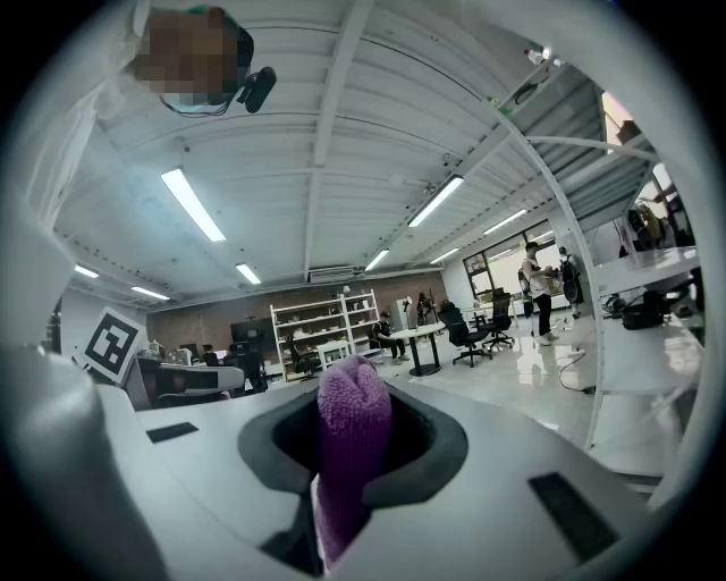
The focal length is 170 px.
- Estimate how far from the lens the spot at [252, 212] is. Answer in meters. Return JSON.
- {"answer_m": 2.0}
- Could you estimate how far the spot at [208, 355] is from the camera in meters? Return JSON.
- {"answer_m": 3.2}
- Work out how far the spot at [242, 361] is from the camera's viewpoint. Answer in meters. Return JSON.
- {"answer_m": 1.9}
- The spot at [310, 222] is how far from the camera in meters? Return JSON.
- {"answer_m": 2.4}
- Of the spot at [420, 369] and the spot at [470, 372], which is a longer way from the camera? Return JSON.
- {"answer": "spot at [420, 369]"}
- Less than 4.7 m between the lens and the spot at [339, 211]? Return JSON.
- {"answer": true}
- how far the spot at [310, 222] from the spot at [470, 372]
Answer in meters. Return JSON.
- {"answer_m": 3.2}
